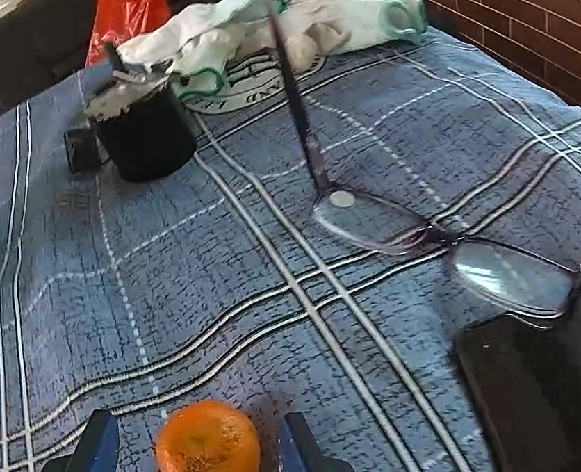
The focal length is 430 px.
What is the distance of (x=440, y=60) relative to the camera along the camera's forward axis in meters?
0.281

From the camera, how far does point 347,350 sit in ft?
0.497

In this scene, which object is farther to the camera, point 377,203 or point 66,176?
point 66,176

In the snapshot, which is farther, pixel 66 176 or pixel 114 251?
pixel 66 176

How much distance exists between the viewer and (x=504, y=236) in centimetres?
17.3

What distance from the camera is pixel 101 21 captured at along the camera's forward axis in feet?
2.759

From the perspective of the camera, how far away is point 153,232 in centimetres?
21.9

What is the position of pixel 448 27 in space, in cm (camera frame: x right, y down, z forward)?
(43.2, -54.6, 96.5)

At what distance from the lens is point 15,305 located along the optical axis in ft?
0.666

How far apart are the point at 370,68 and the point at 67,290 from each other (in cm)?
24.9

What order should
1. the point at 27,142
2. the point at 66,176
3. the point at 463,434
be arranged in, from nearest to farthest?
the point at 463,434, the point at 66,176, the point at 27,142

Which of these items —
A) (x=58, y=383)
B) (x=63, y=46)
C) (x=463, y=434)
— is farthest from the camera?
(x=63, y=46)

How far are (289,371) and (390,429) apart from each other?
0.142 feet

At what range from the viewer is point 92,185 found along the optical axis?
0.269 meters

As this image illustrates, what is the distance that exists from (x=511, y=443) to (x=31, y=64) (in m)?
1.426

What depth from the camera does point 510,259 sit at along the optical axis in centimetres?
16.4

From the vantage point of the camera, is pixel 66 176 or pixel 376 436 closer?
pixel 376 436

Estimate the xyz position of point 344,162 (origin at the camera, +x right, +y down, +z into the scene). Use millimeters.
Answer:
(30, -40, 226)

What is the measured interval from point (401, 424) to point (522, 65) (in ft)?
2.924

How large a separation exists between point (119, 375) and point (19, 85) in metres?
1.312

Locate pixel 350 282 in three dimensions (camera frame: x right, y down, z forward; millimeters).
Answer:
(25, 18, 173)

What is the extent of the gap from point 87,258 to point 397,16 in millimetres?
266

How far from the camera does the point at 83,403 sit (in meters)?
0.154
